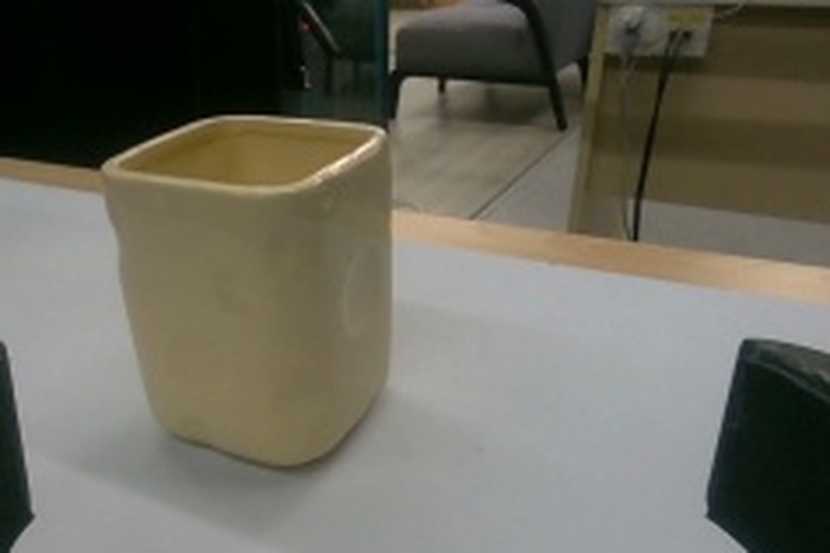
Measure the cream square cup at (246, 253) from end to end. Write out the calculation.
Actual size ≈ 13.5 cm
Opposite edges: (246, 117), (246, 456)
Apparent size = 456 - 117 = 339 px
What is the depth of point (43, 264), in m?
0.481
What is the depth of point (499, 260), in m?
0.446
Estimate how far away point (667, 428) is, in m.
0.300
